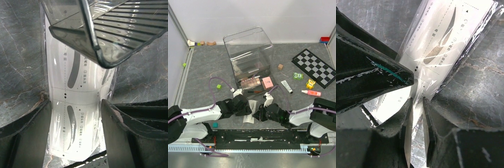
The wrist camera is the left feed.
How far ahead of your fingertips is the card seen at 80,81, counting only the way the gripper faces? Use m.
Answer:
I'd say 0.013m.
